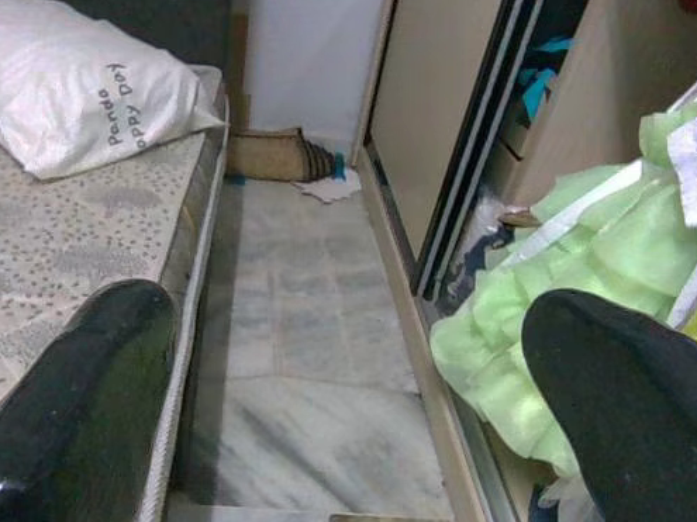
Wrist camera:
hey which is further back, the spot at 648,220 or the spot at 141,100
The spot at 141,100.
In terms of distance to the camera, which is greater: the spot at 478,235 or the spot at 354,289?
The spot at 354,289.
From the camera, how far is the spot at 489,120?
About 105.0 centimeters.
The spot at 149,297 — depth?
About 9.0 centimeters.
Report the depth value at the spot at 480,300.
About 90.3 centimeters.
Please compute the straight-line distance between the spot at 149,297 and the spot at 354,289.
About 129.4 centimeters.
